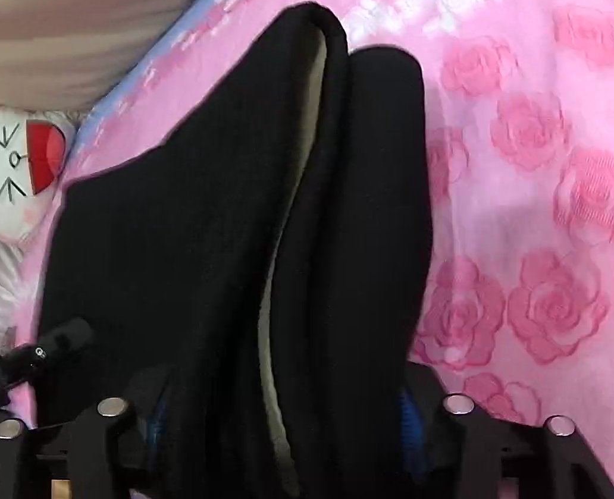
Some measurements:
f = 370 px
closest to cam between the surface at (x=588, y=236) and the surface at (x=439, y=135)? -> The surface at (x=588, y=236).
Farther one, the surface at (x=105, y=466) or the surface at (x=5, y=245)? -> The surface at (x=5, y=245).
I want to know how far the surface at (x=105, y=466) is from the surface at (x=5, y=245). (Unit: centimetres) -> 105.7 cm.
From the camera's point of view, is the surface at (x=408, y=189) or the surface at (x=96, y=162) farther away? -> The surface at (x=96, y=162).
